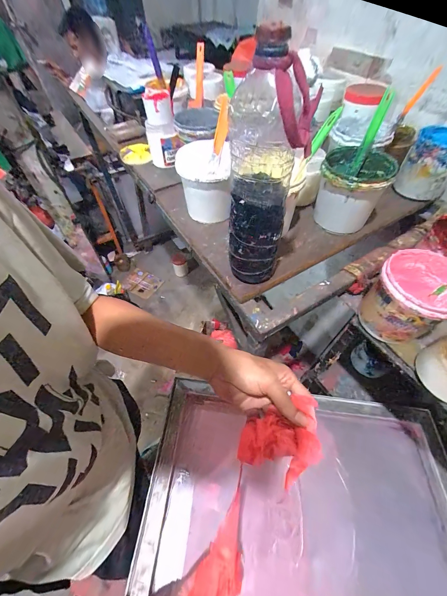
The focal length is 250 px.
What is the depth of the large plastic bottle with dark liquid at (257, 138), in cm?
34.8
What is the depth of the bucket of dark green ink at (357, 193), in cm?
51.9
